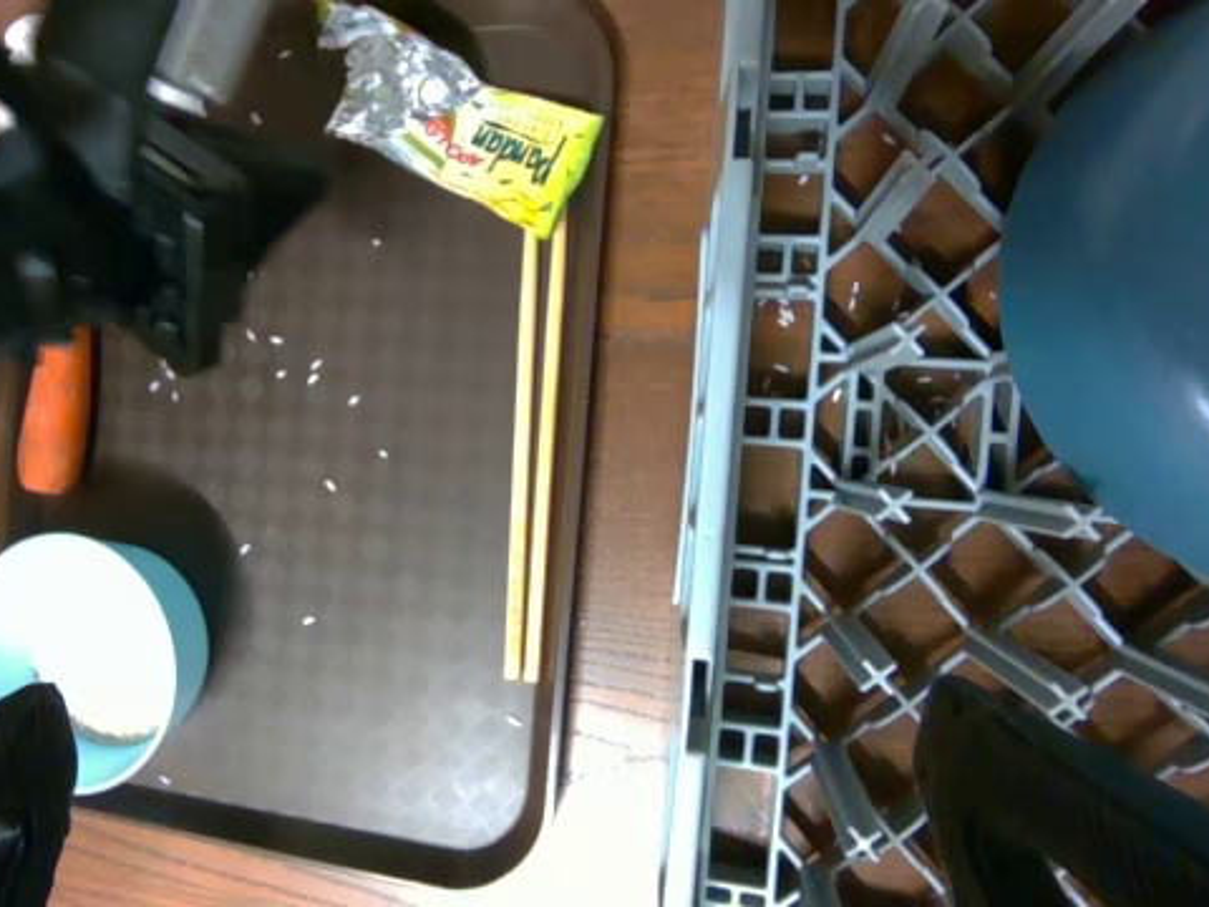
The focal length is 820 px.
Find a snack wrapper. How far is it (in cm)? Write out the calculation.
Location: (489, 139)
Opposite edges: (412, 170), (463, 63)
Span in pixels = √((463 - 412)² + (170 - 63)²) = 119 px
True span ≈ 5.3 cm
Distance from the camera = focal length · true span / span in pixels = 820 · 5.3 / 119 = 36.5 cm
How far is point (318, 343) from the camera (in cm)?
39.4
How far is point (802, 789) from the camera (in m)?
0.34
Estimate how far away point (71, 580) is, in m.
0.40
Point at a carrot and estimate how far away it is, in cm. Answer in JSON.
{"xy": [64, 376], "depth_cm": 40.5}
